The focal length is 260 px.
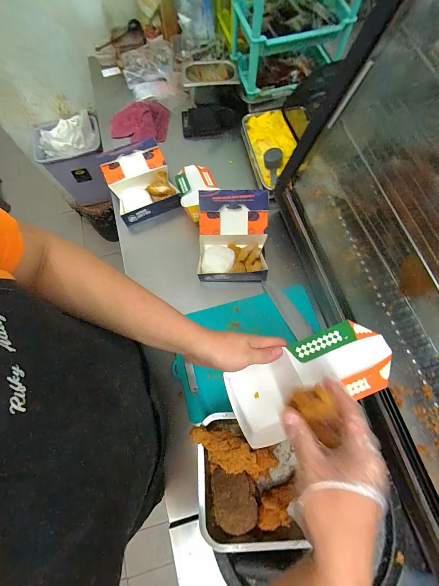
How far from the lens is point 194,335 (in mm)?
375

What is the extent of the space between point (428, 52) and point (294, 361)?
1.805 ft

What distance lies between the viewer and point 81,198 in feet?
4.49

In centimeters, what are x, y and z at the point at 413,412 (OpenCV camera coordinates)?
(35.0, 21.7, 47.5)

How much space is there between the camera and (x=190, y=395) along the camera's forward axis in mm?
615

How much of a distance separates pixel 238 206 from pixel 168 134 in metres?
0.44

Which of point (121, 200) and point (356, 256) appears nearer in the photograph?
point (356, 256)

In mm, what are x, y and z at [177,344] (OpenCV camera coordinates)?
(-60, 73, 378)

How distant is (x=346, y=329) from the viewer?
0.41 meters

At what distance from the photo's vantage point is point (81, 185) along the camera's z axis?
1273 millimetres

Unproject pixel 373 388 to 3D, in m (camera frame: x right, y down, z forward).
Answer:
(0.225, 0.139, 0.383)

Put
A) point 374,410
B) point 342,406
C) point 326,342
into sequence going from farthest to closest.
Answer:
point 374,410, point 326,342, point 342,406

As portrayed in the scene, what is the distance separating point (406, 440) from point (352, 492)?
33.1 cm

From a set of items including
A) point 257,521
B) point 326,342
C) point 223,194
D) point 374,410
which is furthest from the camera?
point 223,194

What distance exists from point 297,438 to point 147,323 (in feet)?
0.78

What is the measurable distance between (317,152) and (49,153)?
3.723 ft

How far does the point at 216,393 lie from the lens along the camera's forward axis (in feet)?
1.99

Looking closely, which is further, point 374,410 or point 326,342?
point 374,410

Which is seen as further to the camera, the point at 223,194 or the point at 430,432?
the point at 223,194

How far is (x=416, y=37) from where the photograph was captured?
404mm

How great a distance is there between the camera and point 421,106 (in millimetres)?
509

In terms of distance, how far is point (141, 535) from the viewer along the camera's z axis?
118.0 cm

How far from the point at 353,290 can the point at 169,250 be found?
504mm
